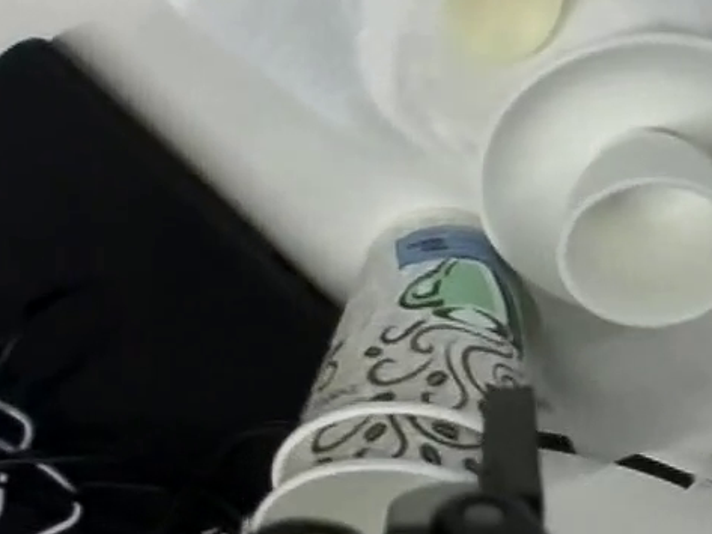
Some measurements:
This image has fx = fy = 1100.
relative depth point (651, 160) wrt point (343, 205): -7.9 cm
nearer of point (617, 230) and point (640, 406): point (617, 230)
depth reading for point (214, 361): 47.3 cm
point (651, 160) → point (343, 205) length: 12.7 cm
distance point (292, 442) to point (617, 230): 12.5 cm
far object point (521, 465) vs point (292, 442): point (292, 442)
